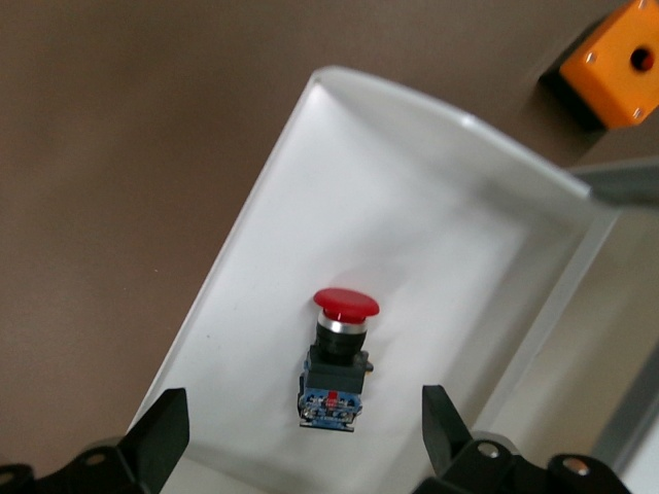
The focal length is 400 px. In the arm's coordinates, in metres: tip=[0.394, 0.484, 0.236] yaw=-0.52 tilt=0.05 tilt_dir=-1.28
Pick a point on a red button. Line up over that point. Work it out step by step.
Red button: pixel (338, 353)
Going straight down, the gripper lands at: (308, 322)
Error right in the image ≈ 0.018 m
Error up in the image ≈ -0.013 m
Image right, in the arm's axes = (cos(yaw), sin(yaw)) = (cos(-0.52), sin(-0.52)) = (0.868, -0.497)
Image up, in the arm's axes = (-sin(yaw), cos(yaw)) = (0.497, 0.868)
Move = error right × image right + error up × image up = 0.018 × (0.868, -0.497) + (-0.013) × (0.497, 0.868) = (0.009, -0.020) m
Target = tip + move = (0.394, 0.484) + (0.009, -0.020) = (0.403, 0.464) m
Distance to move = √(0.009² + (-0.020)²) = 0.022 m
Lined up before the move (within 0.02 m)? 0.022 ≥ 0.02, so no
